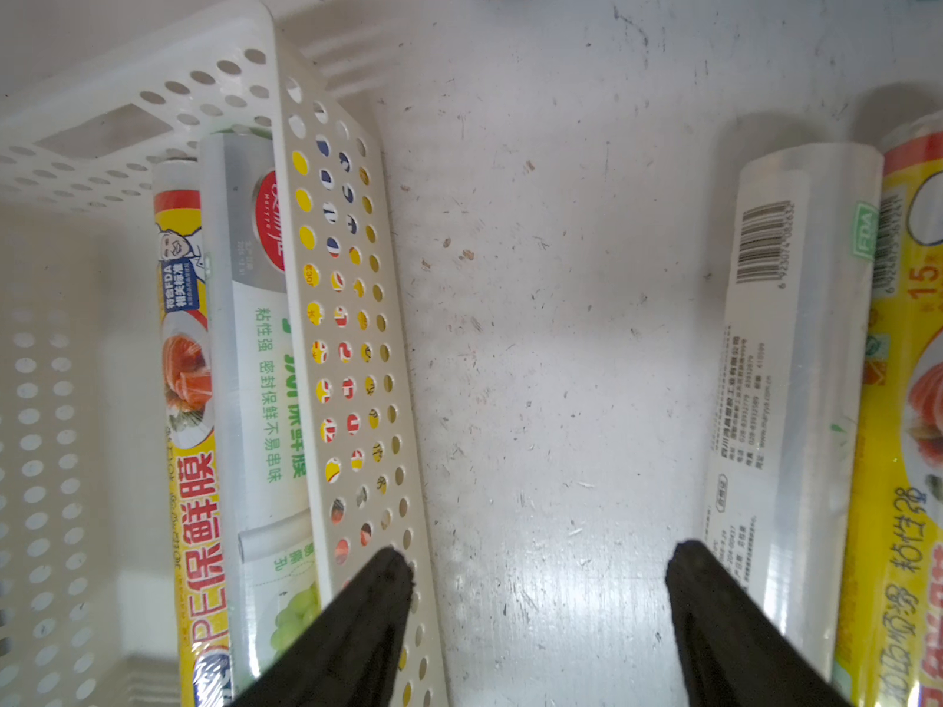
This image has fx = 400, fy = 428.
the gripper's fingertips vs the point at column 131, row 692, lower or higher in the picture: higher
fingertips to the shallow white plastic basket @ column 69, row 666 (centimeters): 35
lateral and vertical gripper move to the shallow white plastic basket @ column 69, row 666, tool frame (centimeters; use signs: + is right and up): (-28, -19)
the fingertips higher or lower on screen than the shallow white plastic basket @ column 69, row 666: higher
